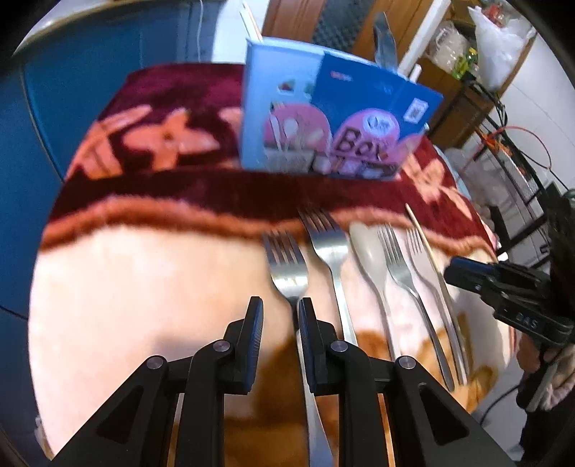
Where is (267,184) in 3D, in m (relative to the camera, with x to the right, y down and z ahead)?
(-0.012, -0.050, 0.177)

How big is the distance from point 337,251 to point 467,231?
0.798 feet

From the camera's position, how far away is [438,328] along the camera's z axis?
0.151 meters

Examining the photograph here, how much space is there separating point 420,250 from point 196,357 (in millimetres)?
206

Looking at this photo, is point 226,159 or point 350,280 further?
point 226,159

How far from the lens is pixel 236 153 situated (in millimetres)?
208

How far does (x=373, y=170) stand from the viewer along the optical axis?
0.667 ft

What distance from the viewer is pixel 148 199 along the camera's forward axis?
0.145m

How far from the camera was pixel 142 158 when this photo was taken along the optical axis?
0.584ft

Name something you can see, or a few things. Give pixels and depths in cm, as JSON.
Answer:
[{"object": "grey spoon", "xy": [370, 255], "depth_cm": 16.1}, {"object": "steel fork", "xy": [289, 266], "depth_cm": 13.7}, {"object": "wooden chopstick", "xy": [428, 248], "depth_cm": 19.0}]

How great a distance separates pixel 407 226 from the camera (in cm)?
19.7

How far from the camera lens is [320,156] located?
17.9 centimetres

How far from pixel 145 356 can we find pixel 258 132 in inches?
6.87

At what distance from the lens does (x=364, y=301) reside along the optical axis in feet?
0.488

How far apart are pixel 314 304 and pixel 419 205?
7.25 inches

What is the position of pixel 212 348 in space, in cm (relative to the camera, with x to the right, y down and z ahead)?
(-2.6, 3.8, 7.4)

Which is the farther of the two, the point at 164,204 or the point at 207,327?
the point at 164,204
